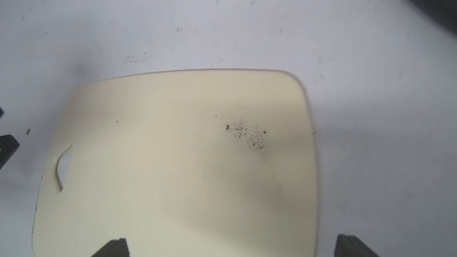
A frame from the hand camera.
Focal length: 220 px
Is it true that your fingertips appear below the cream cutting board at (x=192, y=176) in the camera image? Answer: yes
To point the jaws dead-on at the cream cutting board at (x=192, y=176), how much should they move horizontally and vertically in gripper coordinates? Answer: left 0.5 inches, then down 0.9 inches
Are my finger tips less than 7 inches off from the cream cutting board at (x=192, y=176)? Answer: yes
